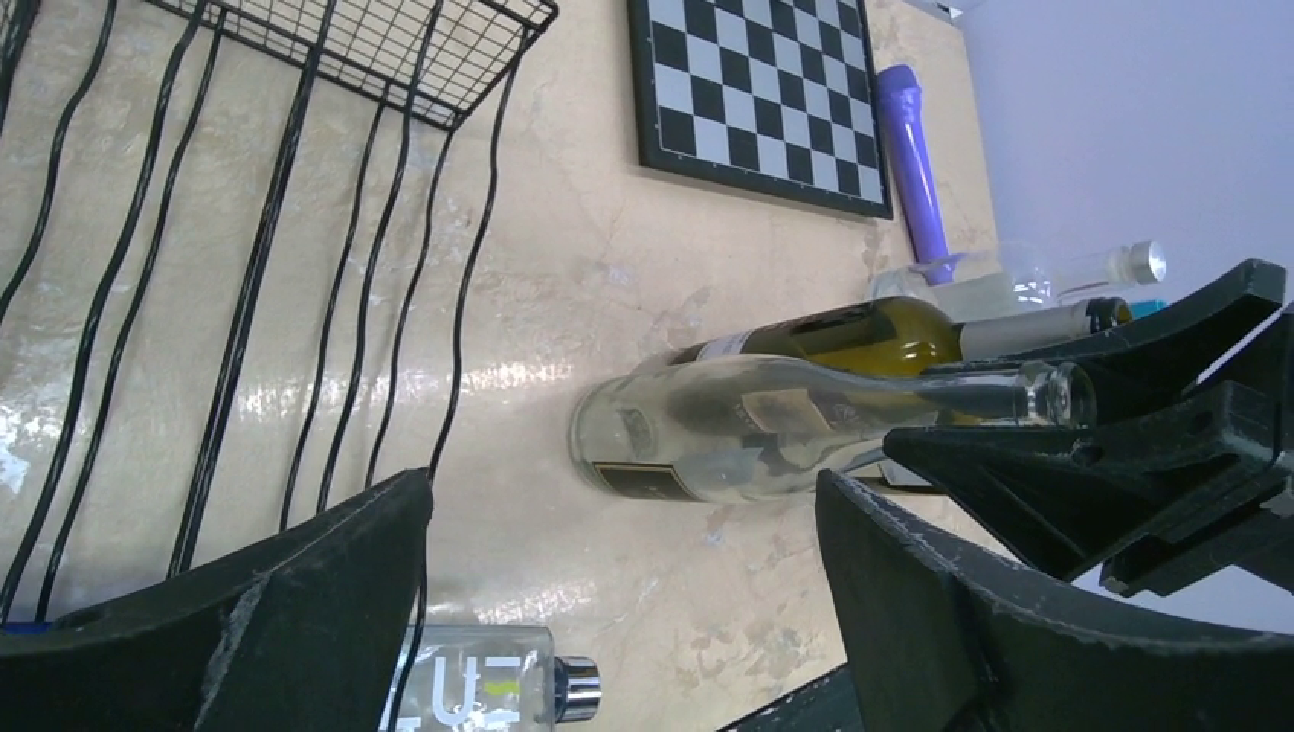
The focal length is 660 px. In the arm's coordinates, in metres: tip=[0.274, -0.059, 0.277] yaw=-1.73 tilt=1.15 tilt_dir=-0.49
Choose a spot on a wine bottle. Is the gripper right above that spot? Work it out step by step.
Wine bottle: at (887, 336)
Going straight down, the gripper lands at: (354, 491)
Offset right in the picture ≈ 0.217 m
Offset up in the picture ≈ 0.082 m
Picture right, in the arm's axes = (cos(yaw), sin(yaw)) = (cos(-1.73), sin(-1.73)) = (-0.159, -0.987)
Picture up, in the arm's axes = (-sin(yaw), cos(yaw)) = (0.987, -0.159)
Move = offset right × picture right + offset up × picture up = 0.217 × (-0.159, -0.987) + 0.082 × (0.987, -0.159) = (0.046, -0.227) m
Target = tip + move = (0.274, -0.059) + (0.046, -0.227) = (0.320, -0.286) m
Distance to move = √(0.046² + (-0.227)²) = 0.232 m
Lined up (within 0.02 m)? 0.232 ≥ 0.02, so no
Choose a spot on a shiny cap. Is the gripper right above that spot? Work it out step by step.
Shiny cap: at (577, 670)
Going straight down, the gripper lands at: (354, 491)
Offset right in the picture ≈ 0.108 m
Offset up in the picture ≈ -0.095 m
Picture right, in the arm's axes = (cos(yaw), sin(yaw)) = (cos(-1.73), sin(-1.73)) = (-0.159, -0.987)
Picture up, in the arm's axes = (-sin(yaw), cos(yaw)) = (0.987, -0.159)
Move = offset right × picture right + offset up × picture up = 0.108 × (-0.159, -0.987) + (-0.095) × (0.987, -0.159) = (-0.111, -0.091) m
Target = tip + move = (0.274, -0.059) + (-0.111, -0.091) = (0.163, -0.150) m
Distance to move = √((-0.111)² + (-0.091)²) = 0.144 m
Lined up (within 0.02 m)? 0.144 ≥ 0.02, so no
